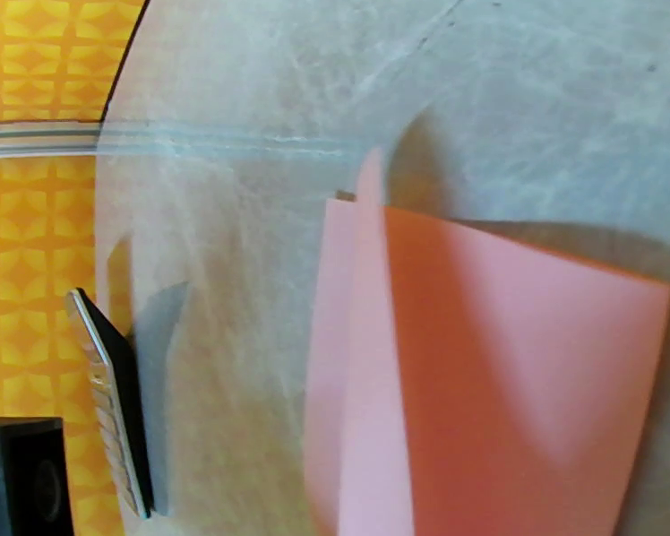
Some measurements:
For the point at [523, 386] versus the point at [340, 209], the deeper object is the point at [340, 209].
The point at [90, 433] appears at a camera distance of 66.2 cm.
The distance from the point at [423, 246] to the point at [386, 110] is 3.7 cm.
